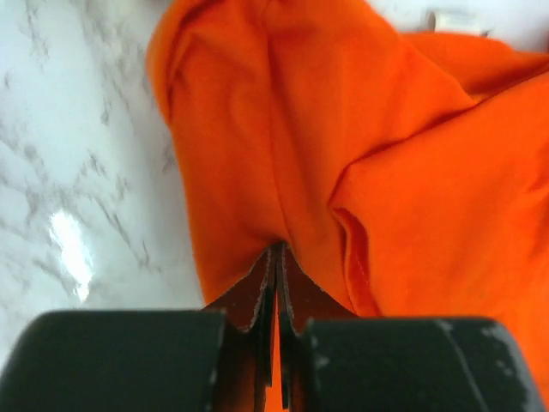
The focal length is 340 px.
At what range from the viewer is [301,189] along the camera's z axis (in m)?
0.15

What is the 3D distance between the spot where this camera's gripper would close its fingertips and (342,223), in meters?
0.03

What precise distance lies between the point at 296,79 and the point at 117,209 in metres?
0.09

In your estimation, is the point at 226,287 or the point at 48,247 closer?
the point at 48,247

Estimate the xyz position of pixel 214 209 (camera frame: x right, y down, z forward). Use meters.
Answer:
(-0.026, 0.001, 0.135)

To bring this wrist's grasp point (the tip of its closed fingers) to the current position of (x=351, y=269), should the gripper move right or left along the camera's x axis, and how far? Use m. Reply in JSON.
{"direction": "right", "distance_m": 0.036}

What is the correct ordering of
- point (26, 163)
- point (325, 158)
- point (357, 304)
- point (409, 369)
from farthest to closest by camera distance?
point (357, 304)
point (325, 158)
point (26, 163)
point (409, 369)

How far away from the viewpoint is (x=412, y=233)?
170 millimetres

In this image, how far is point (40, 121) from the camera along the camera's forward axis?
11.1cm

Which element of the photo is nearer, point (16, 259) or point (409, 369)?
point (409, 369)

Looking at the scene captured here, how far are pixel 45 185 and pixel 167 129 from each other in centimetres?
4.6

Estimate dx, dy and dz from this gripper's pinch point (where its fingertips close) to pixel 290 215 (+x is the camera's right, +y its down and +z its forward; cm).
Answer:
(0.6, -1.5, -0.3)

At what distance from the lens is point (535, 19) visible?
177 millimetres

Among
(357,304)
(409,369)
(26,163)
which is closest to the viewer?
(409,369)

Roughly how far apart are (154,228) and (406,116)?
4.72 inches

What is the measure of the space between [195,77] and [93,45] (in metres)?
0.03

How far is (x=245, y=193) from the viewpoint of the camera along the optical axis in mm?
137

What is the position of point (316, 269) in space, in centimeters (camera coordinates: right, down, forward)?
(1.7, 2.9, 15.5)

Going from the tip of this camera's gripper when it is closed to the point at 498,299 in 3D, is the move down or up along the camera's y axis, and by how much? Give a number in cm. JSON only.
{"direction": "down", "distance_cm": 3.7}

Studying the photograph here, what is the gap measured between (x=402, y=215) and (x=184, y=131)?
10.9cm

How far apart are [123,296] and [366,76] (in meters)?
0.13

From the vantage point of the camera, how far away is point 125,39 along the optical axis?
0.12m

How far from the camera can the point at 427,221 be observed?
0.17m

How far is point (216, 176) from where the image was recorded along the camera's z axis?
0.433 feet

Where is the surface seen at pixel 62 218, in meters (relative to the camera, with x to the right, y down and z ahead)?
(-0.078, 0.004, 0.120)

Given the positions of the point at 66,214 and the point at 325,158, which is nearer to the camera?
the point at 66,214

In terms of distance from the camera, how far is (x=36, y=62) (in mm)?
108
